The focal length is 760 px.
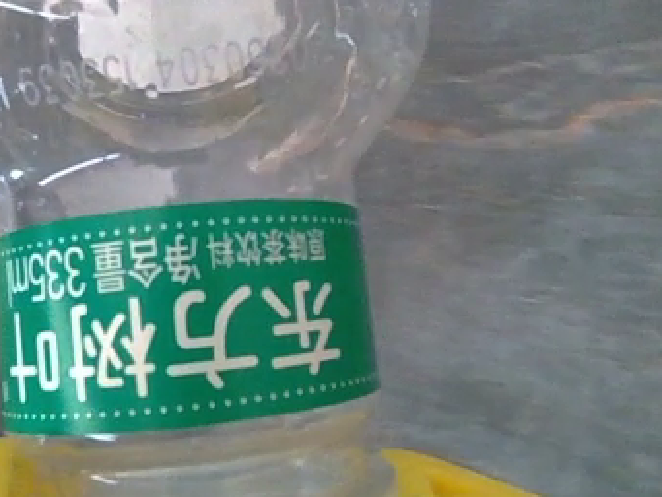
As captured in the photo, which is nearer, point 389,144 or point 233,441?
point 233,441

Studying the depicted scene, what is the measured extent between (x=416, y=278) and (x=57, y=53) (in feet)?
0.894

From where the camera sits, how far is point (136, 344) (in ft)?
0.222

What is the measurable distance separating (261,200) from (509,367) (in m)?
0.248

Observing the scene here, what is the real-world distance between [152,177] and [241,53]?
0.050ft

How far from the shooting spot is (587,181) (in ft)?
1.046

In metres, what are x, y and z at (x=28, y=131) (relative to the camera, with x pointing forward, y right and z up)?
(0.070, -0.029, 0.011)

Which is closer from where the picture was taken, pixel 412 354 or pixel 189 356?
pixel 189 356

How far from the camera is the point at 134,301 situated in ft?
0.222

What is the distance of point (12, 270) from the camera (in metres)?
0.070

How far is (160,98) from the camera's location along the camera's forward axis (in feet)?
0.230

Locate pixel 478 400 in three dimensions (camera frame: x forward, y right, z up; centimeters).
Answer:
(30.3, 5.5, -5.8)

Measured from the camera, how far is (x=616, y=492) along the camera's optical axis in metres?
0.273

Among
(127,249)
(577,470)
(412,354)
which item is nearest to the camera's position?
(127,249)

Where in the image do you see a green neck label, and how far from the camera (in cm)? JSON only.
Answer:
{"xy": [179, 315], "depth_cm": 6.9}

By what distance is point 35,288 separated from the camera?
0.225ft

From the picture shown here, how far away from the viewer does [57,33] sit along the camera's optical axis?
6.9 cm

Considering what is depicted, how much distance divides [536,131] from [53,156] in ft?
0.963
